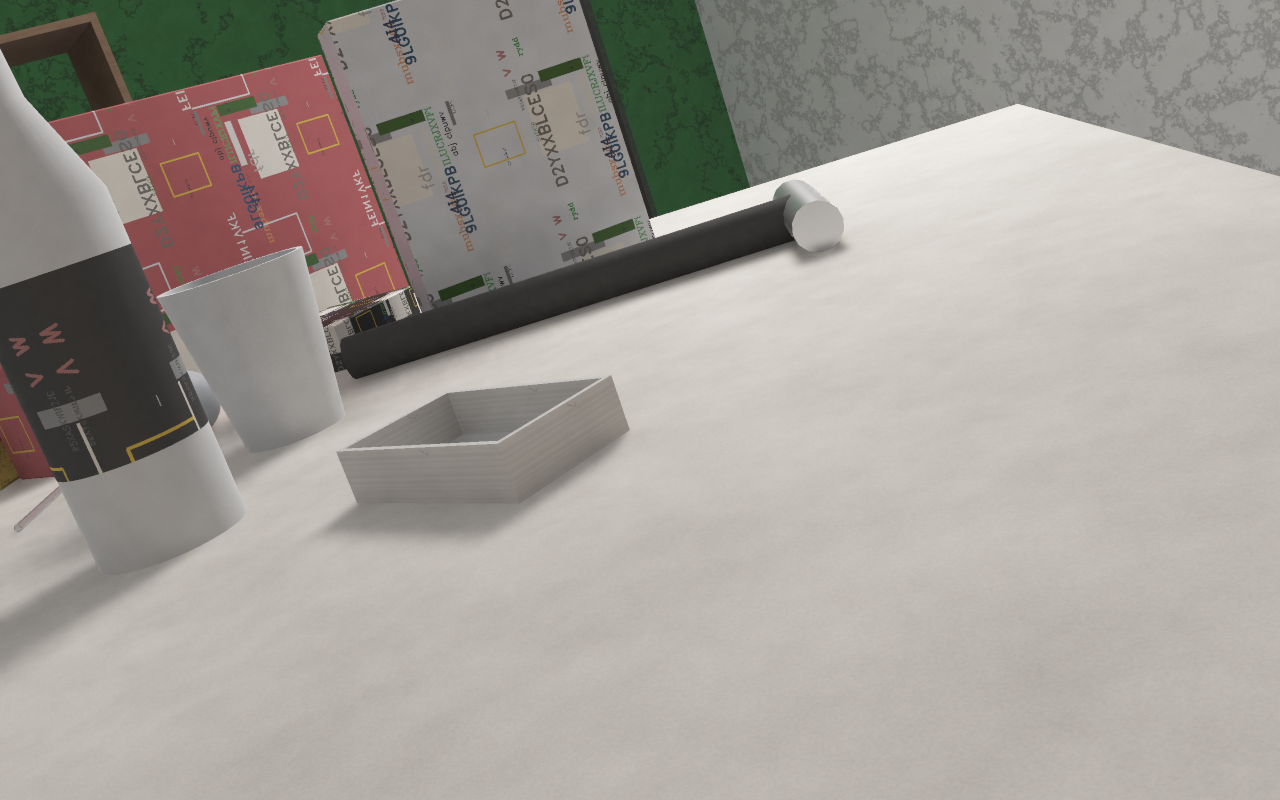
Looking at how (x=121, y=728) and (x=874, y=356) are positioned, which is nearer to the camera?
(x=121, y=728)

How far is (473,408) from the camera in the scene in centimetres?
48.3

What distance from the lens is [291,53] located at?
11.962 feet

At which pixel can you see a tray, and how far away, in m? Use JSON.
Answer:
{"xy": [485, 462], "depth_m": 0.399}

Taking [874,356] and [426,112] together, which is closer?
[874,356]

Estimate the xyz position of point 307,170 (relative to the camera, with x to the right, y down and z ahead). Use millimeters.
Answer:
(-235, -162, 867)

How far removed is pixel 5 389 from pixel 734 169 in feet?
13.04

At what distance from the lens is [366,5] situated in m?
3.76

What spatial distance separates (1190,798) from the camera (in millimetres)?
173

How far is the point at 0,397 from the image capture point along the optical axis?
2.375 ft

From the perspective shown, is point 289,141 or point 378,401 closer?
point 378,401

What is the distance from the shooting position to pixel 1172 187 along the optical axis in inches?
20.58

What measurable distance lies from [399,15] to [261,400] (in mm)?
268

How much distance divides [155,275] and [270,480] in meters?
0.30

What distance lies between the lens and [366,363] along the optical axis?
27.41 inches

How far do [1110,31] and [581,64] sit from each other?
276.4 centimetres

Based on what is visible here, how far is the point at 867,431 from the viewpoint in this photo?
0.36 meters

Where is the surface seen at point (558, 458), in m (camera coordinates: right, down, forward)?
(-0.027, 0.020, 0.410)
